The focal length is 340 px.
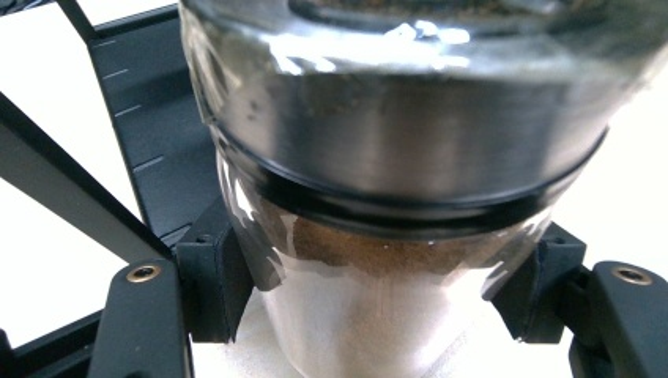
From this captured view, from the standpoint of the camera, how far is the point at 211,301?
0.074m

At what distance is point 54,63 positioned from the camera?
0.936 ft

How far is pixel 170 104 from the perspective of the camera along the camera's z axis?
0.778 ft

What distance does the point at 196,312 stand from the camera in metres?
0.075

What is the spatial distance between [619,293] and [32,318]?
23.4 centimetres

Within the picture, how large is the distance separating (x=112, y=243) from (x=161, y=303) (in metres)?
0.066

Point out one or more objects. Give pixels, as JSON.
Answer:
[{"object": "jar", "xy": [394, 142]}]

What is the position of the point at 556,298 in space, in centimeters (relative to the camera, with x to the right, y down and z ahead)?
(4.9, 2.4, 7.4)

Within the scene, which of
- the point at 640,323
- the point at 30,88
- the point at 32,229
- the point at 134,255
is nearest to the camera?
the point at 640,323

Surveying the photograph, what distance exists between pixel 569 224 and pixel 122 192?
26.5cm

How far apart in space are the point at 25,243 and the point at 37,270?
22 millimetres

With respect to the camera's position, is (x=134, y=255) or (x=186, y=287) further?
(x=134, y=255)

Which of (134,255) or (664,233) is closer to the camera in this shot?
(134,255)

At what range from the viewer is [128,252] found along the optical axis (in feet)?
0.334

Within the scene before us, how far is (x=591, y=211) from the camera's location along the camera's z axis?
0.197m

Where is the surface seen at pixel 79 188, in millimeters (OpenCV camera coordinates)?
(-68, 0, 91)

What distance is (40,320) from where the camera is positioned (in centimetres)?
16.9

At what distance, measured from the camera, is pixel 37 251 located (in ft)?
0.623
